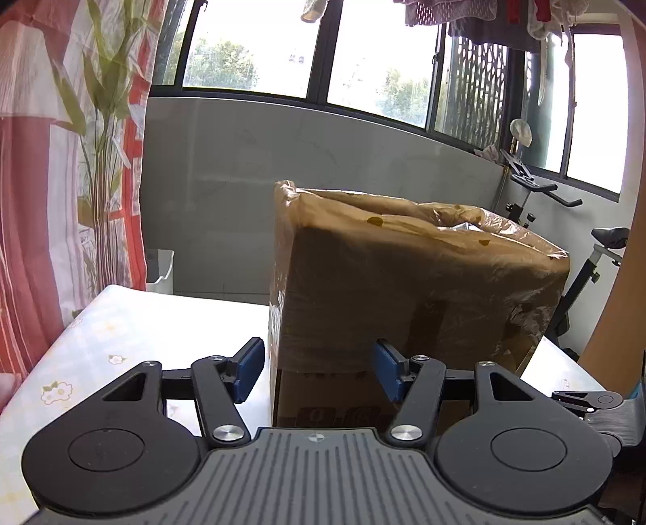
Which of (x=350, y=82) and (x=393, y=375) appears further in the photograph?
(x=350, y=82)

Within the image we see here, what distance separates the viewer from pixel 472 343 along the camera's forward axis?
0.244 meters

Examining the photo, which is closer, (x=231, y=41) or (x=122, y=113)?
(x=122, y=113)

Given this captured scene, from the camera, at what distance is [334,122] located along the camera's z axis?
4.475 ft

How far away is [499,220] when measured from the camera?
361 mm

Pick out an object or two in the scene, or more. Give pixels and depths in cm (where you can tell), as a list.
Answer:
- white bin [161,269]
- pale floral cloth [121,323]: 38.5 cm
- exercise bike [597,259]
- snack packet [464,227]
- tall cardboard box [403,283]: 20.8 cm

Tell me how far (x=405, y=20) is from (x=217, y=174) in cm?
119.0

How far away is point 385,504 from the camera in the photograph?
40 mm

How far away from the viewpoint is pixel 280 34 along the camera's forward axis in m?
1.208

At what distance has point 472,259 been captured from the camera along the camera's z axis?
204 millimetres

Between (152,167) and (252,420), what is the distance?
1.315 meters

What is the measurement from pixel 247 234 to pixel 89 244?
40.92 inches

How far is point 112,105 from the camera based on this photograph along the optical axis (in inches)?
16.42

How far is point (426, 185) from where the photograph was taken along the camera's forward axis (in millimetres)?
1650

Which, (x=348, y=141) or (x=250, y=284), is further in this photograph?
(x=250, y=284)

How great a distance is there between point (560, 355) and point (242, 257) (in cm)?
139.9

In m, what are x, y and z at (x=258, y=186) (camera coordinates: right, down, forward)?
(-0.281, -0.416, 1.388)

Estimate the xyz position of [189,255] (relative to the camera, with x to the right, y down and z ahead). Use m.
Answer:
(-0.637, -0.092, 1.420)
